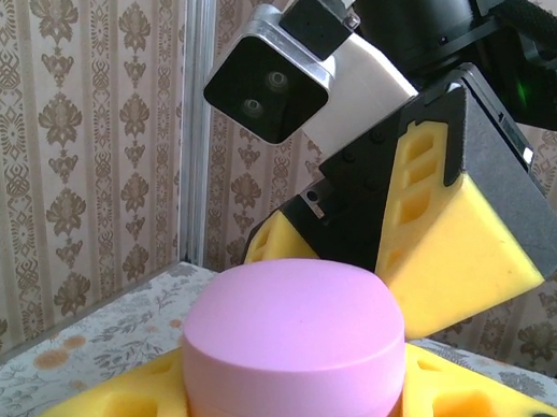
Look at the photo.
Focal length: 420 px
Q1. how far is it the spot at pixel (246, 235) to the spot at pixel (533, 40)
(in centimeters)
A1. 69.8cm

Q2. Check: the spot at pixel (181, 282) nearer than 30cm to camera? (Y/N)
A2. N

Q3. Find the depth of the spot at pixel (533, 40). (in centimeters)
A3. 20.6cm

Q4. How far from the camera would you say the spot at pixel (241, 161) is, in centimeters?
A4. 82.7cm

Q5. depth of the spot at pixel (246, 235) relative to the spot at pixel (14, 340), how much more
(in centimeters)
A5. 27.7cm

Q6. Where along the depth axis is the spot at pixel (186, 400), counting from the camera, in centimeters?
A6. 6.7cm

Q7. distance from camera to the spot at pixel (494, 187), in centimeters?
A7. 10.4cm

